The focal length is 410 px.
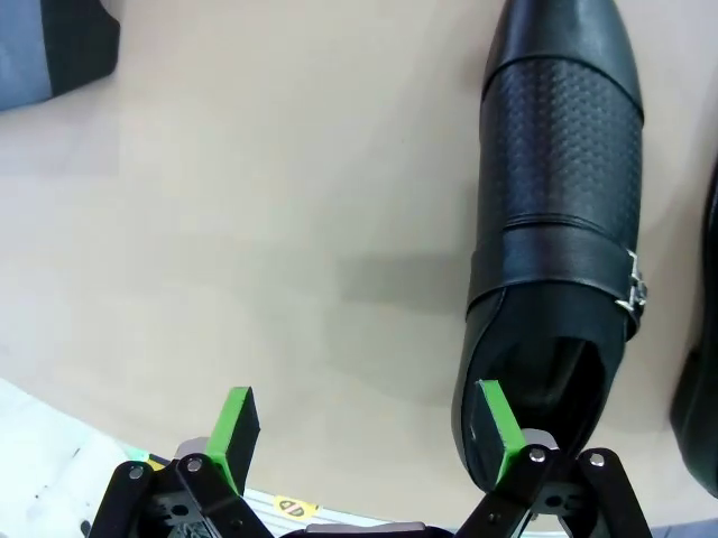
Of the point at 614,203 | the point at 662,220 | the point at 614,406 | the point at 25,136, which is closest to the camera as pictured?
the point at 614,203

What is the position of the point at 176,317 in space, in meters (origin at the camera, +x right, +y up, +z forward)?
(-0.140, -0.032, 0.293)

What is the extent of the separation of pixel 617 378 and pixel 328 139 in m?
0.237

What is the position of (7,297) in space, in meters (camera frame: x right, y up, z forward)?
(-0.426, -0.026, 0.362)

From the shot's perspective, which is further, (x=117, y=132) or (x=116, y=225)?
(x=116, y=225)

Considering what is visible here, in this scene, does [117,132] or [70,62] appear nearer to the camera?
[70,62]

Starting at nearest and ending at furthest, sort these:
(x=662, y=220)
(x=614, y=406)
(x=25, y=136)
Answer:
(x=662, y=220) < (x=614, y=406) < (x=25, y=136)

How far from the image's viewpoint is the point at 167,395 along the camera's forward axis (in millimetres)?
330

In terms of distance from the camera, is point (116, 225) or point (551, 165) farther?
point (116, 225)

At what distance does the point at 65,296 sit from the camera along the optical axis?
1.064ft

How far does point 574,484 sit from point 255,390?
0.835 ft

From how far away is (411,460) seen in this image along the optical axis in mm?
289

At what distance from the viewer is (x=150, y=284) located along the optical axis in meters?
0.287

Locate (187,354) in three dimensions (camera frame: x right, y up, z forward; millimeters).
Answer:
(-137, -63, 304)

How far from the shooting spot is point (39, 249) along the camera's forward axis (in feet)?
1.029

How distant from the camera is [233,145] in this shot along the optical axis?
0.762 feet

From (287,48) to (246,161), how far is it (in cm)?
7.2

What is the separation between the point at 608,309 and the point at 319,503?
0.315 m

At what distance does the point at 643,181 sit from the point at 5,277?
1.969 ft

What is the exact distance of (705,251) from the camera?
181mm

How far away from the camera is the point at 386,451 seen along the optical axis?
0.954ft

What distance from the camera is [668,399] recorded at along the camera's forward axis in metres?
0.222

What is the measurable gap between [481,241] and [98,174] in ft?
0.920
